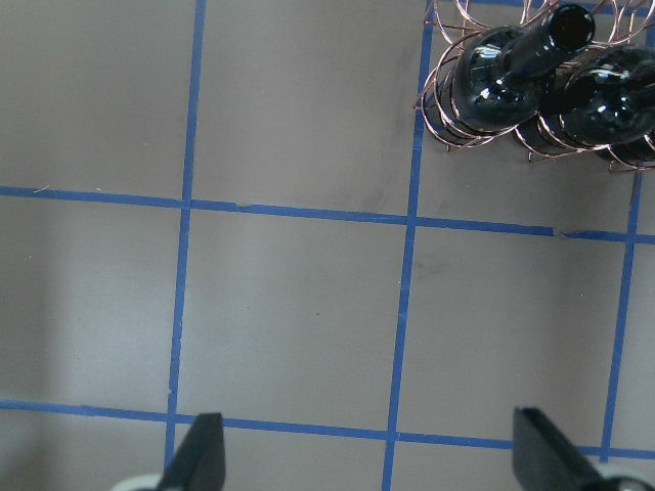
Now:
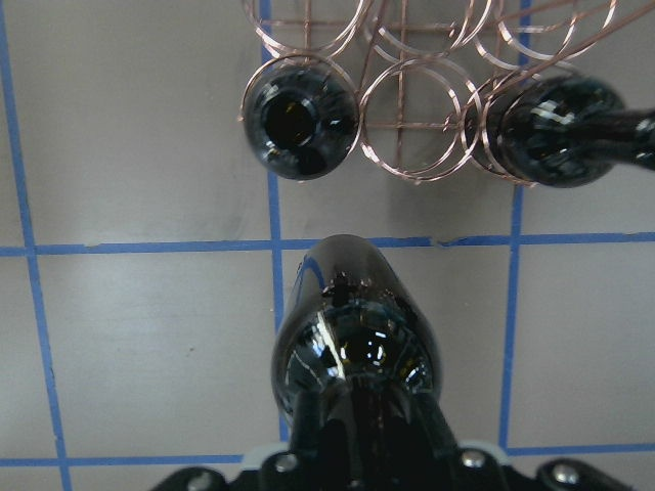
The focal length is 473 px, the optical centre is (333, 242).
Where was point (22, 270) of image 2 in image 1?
[174, 221]
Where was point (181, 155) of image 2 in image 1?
[338, 132]
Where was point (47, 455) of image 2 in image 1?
[158, 409]
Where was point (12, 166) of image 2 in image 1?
[186, 125]
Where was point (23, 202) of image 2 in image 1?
[188, 158]
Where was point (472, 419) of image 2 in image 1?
[578, 414]
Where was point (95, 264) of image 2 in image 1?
[243, 222]
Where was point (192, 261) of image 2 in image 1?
[332, 228]
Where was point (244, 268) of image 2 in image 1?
[378, 240]
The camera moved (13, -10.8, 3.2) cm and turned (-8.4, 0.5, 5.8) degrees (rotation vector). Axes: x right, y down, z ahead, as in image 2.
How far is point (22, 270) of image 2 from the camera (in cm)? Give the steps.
Match in image 1: (174, 221)
Lens distortion: small
With the camera's turn undone = (174, 221) rotated by (8.4, -0.5, -5.8) degrees = (162, 167)
Parallax in x = 162 - 22 = 140 px
Pixels from centre = 162 - 333 = -171 px
Depth = (focal length * move right - pixels from centre * move ahead) / parallax = (473 * 13 - (-171) * 3.2) / 140 = (6149 - (-547.2)) / 140 = 6696.2 / 140 = 47.8 cm
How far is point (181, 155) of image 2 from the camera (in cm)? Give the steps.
Match in image 1: (338, 132)
Lens distortion: small
With the camera's turn undone = (338, 132) rotated by (8.4, -0.5, -5.8) degrees = (319, 56)
Parallax in x = 319 - 181 = 138 px
Pixels from centre = 319 - 333 = -14 px
Depth = (focal length * move right - pixels from centre * move ahead) / parallax = (473 * 13 - (-14) * 3.2) / 138 = (6149 - (-44.8)) / 138 = 6193.8 / 138 = 44.9 cm
